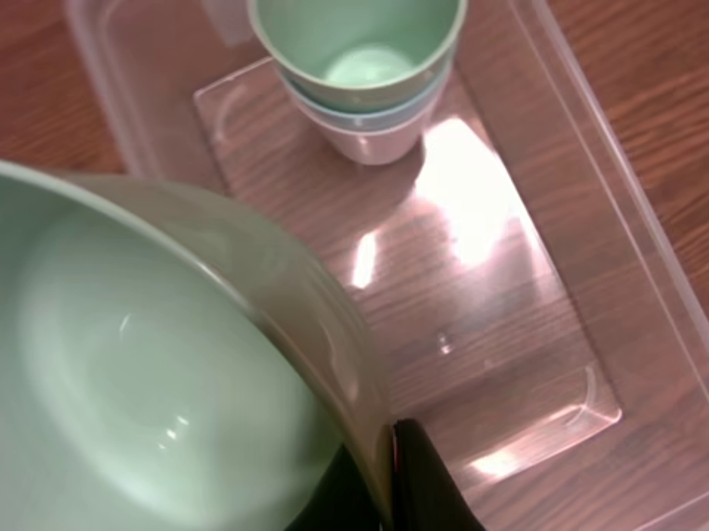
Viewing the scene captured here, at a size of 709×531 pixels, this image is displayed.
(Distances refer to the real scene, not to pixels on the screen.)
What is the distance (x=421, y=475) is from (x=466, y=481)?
9.22 inches

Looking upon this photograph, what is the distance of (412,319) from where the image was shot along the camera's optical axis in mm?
285

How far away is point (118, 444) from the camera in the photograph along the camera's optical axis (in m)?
0.13

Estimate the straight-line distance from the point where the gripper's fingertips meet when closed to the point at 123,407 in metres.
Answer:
0.08

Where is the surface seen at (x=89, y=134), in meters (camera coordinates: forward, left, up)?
(0.313, 0.166, 0.082)

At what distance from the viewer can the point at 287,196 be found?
0.30 metres

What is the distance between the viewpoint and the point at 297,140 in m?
0.30

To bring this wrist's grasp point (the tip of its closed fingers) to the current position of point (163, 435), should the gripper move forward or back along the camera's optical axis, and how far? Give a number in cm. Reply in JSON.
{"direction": "forward", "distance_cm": 3.9}

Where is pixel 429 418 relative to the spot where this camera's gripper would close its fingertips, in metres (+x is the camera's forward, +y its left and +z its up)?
(0.184, -0.038, -0.056)

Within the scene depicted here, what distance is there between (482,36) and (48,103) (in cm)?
27.8

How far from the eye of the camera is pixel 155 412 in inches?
5.24

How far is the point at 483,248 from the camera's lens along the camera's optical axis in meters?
0.28

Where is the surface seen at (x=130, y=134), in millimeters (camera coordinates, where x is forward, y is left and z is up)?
(208, 93, 55)

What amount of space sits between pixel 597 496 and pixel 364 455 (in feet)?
0.86

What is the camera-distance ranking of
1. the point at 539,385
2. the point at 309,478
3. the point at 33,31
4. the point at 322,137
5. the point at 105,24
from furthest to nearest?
1. the point at 33,31
2. the point at 322,137
3. the point at 539,385
4. the point at 105,24
5. the point at 309,478

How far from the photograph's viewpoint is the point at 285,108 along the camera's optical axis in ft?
0.99

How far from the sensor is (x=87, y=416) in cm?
13.3

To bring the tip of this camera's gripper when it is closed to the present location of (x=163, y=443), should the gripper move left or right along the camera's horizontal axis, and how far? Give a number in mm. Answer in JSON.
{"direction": "left", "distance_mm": 58}

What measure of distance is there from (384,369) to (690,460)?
186 millimetres

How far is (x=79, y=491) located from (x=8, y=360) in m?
0.04

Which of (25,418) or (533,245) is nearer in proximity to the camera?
(25,418)

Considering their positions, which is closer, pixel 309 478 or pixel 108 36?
pixel 309 478

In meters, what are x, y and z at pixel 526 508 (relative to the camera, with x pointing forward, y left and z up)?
(0.269, -0.100, -0.141)

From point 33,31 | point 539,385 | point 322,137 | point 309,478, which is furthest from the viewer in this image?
point 33,31

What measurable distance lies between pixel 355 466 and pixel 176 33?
25.4cm

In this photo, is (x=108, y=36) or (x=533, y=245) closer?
(x=108, y=36)

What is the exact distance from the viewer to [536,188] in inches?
11.22
